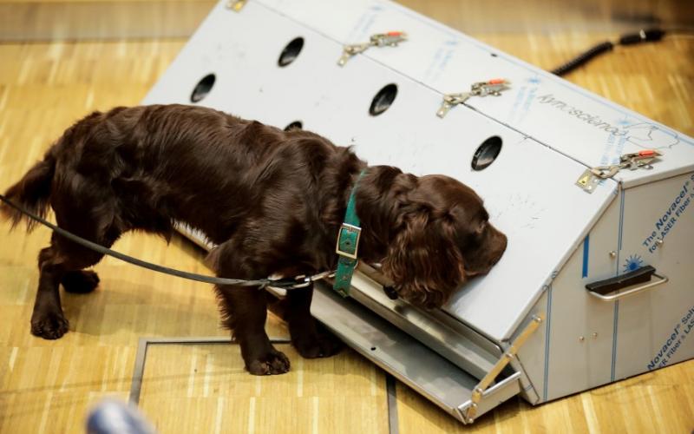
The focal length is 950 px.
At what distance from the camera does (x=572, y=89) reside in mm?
3393

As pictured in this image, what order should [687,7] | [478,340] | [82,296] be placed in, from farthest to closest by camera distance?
1. [687,7]
2. [82,296]
3. [478,340]

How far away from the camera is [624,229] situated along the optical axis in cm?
293

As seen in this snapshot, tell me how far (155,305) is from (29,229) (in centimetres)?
53

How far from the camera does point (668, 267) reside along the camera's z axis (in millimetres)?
3062

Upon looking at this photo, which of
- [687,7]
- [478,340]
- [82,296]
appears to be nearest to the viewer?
[478,340]

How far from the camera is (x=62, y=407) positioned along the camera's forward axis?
9.99 feet

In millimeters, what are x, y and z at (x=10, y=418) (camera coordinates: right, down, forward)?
(-1052, 631, 2982)

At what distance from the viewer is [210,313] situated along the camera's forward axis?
3549 mm

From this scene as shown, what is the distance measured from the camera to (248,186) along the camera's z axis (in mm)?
2992

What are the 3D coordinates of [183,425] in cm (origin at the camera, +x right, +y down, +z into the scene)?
(-51, 66, 299)

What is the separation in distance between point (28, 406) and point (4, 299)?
2.14 feet

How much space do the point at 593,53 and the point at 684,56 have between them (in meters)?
0.49

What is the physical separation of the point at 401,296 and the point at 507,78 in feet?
3.29

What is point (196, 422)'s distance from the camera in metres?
3.01

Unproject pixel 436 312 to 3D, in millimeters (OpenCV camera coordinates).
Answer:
(288, 307, 3051)

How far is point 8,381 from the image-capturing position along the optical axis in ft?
10.3

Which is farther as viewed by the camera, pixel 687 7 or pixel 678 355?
pixel 687 7

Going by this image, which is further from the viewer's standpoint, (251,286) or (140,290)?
(140,290)

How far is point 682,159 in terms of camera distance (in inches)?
117

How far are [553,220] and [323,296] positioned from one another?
0.96 metres

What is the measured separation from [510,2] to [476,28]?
246mm
